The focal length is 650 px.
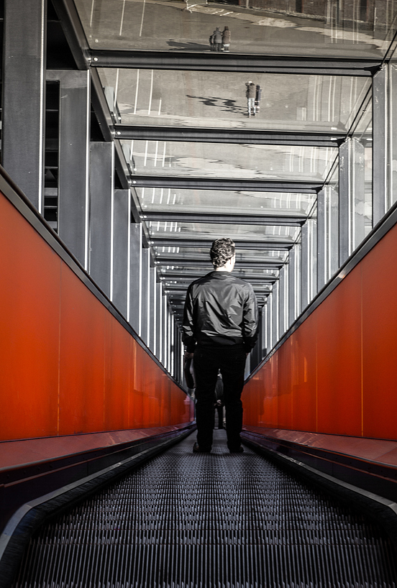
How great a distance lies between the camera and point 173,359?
34230 mm

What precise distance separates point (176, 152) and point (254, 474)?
329 inches

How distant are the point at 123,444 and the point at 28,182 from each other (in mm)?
2510

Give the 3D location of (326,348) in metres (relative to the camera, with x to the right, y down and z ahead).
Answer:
(1.06, 0.46, 5.37)

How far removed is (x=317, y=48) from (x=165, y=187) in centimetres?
497

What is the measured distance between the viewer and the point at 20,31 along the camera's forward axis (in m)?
6.12

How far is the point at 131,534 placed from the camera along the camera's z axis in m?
2.43

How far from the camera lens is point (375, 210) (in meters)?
8.30

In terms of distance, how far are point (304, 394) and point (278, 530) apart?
4.13m

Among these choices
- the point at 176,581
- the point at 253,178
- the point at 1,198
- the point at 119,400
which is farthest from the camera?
the point at 253,178

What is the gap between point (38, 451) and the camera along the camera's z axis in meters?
2.94

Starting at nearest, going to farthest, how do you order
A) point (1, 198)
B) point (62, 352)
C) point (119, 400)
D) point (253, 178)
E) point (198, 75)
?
point (1, 198) → point (62, 352) → point (119, 400) → point (198, 75) → point (253, 178)

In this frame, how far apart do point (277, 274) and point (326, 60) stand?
490 inches

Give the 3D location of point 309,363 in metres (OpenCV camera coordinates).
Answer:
(1.07, 0.67, 6.22)

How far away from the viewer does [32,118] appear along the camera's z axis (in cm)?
607

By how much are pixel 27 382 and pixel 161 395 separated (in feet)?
31.9

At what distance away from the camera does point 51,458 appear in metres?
2.87

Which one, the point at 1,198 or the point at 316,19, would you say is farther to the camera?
the point at 316,19

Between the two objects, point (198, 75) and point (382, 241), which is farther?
point (198, 75)

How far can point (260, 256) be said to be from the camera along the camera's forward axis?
61.6 ft

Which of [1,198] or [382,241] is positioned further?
[382,241]

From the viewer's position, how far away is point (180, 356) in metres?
38.5

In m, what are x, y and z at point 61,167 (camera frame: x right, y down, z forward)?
(-1.70, -1.57, 8.19)
